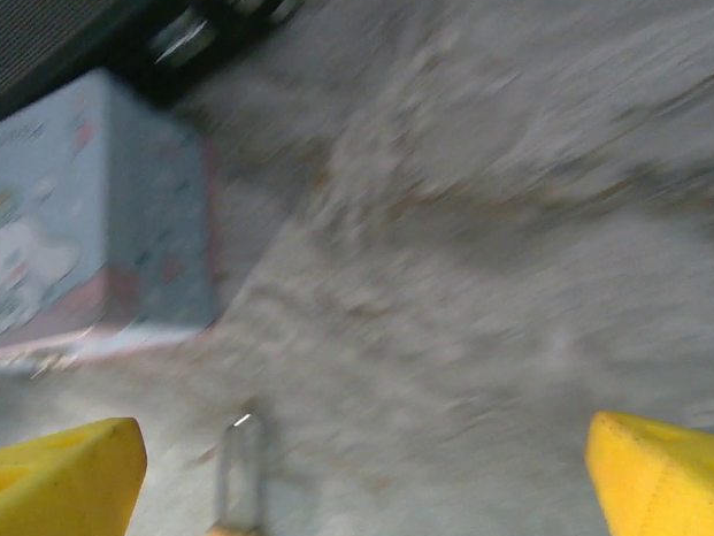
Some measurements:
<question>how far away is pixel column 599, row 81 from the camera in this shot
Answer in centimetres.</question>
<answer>18.8 centimetres</answer>
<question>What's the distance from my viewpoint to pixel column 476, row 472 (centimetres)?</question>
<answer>18.0 centimetres</answer>
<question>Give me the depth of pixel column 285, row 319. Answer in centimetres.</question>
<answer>23.6 centimetres</answer>
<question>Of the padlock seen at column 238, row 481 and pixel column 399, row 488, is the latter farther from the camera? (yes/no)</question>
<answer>No</answer>
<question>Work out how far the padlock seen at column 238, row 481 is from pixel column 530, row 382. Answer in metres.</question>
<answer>0.155 metres</answer>
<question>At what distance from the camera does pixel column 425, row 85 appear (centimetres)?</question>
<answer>21.2 centimetres</answer>
